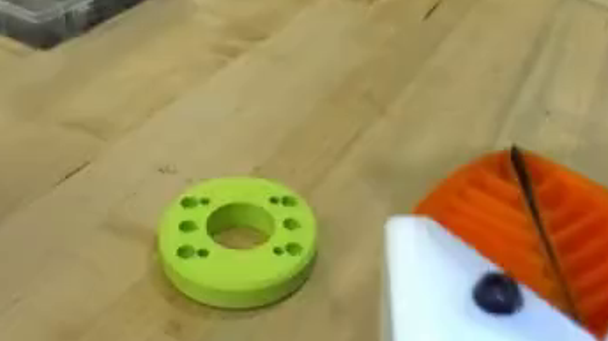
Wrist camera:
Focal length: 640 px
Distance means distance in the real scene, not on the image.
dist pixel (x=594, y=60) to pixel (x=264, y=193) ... 39.4 centimetres
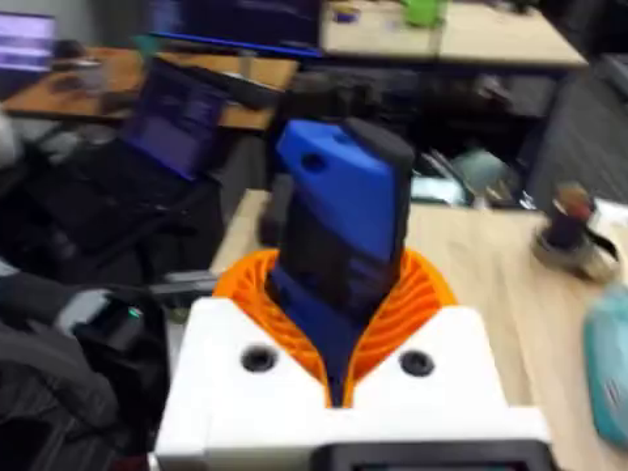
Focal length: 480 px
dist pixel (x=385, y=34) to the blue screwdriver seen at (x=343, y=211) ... 234.4 centimetres
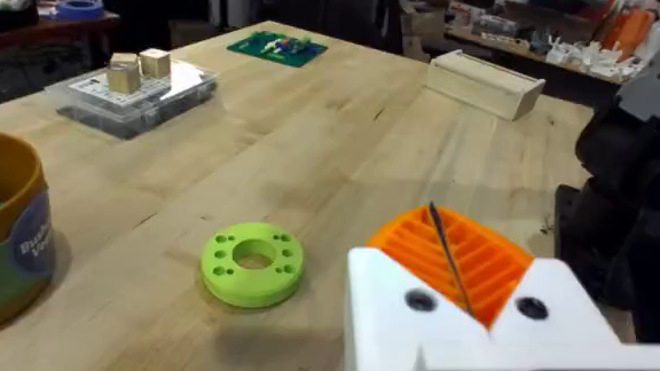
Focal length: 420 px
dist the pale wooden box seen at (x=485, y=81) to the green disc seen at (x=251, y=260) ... 55.6 centimetres
